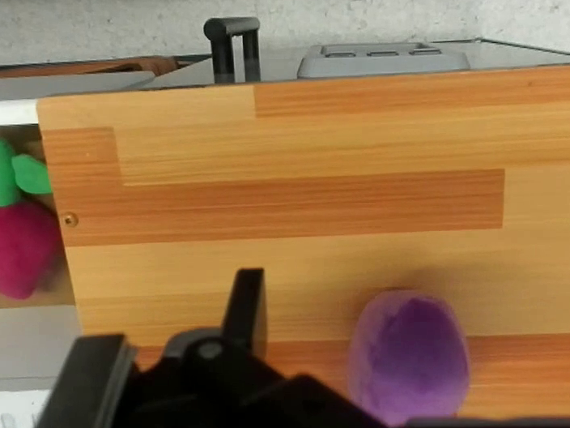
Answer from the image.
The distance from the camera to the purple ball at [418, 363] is 26.6 cm.
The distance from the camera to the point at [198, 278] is 31.7 cm.
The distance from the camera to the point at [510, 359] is 31.7 cm.
